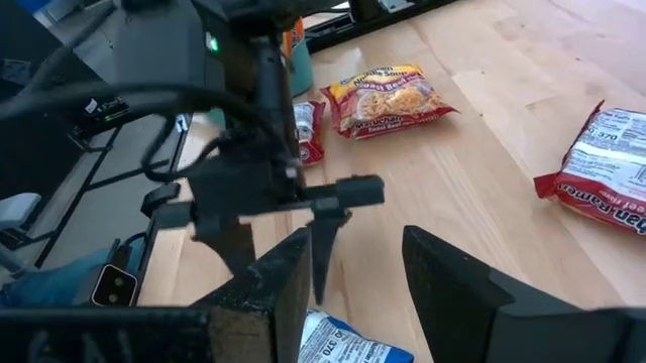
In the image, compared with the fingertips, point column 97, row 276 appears lower.
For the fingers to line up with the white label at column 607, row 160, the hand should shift 21cm to the right.
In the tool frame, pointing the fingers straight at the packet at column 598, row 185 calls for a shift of 19cm to the right and 3cm down.
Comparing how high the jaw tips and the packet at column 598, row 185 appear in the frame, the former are lower.
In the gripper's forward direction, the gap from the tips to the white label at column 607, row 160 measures 14cm.
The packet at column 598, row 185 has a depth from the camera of 24cm.
